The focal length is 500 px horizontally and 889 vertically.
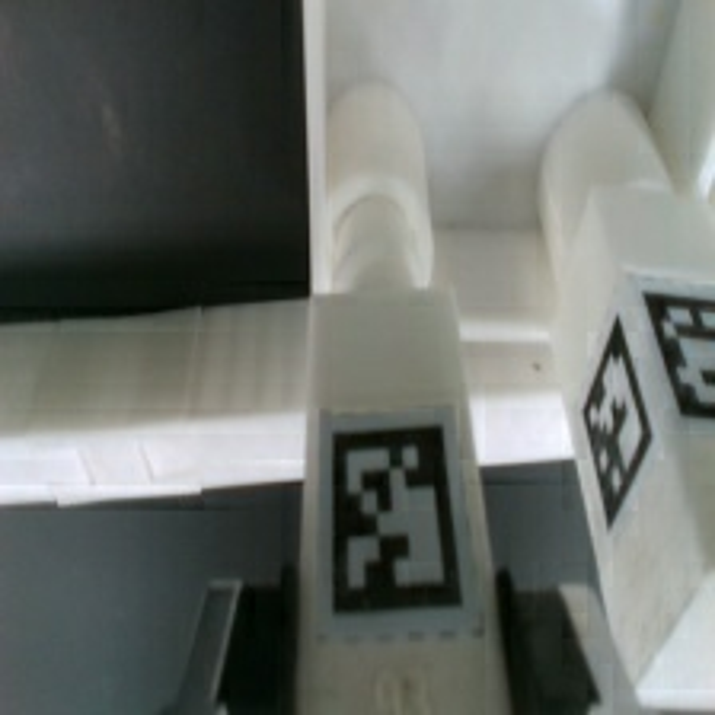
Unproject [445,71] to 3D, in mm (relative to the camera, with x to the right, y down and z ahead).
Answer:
(24, -45, 144)

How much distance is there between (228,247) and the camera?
0.558 feet

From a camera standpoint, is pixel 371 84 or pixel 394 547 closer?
pixel 394 547

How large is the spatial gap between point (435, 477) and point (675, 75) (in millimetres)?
116

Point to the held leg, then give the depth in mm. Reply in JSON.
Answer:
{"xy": [397, 480], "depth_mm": 75}

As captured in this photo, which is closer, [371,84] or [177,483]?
[371,84]

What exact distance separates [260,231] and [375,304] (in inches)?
3.46

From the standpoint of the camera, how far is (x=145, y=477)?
169 mm

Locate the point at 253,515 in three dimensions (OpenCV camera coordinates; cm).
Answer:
(-5.1, 4.3, 23.4)

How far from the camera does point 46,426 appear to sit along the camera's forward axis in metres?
0.162

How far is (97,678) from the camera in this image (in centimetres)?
29.9

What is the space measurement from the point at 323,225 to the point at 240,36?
3.8 cm

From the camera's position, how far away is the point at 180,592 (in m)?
0.261

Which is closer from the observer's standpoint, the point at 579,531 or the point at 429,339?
the point at 429,339

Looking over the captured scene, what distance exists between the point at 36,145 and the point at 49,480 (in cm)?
6.2

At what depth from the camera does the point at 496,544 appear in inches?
9.75

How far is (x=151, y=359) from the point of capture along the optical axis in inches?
6.73

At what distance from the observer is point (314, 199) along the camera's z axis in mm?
132
